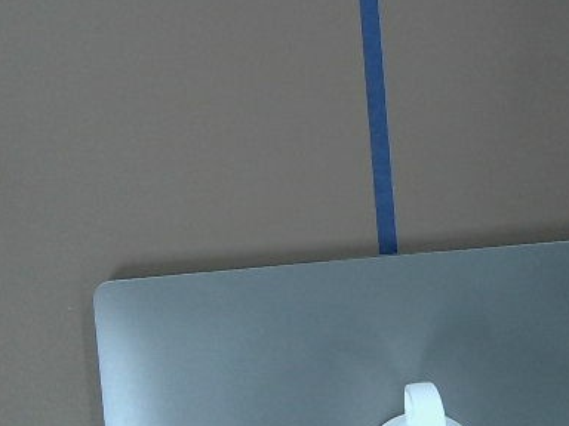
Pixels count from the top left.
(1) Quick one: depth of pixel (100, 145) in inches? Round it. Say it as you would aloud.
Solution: Fifteen inches.
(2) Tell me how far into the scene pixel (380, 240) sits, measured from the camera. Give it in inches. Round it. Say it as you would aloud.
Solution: Fifteen inches.
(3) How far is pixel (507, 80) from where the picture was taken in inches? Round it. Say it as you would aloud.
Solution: Fourteen inches.
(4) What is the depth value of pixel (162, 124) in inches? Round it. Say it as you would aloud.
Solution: Fifteen inches.
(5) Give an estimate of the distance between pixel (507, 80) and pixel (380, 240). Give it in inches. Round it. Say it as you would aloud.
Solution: Four inches.
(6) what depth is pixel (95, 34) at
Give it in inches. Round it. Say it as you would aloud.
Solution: Fifteen inches.
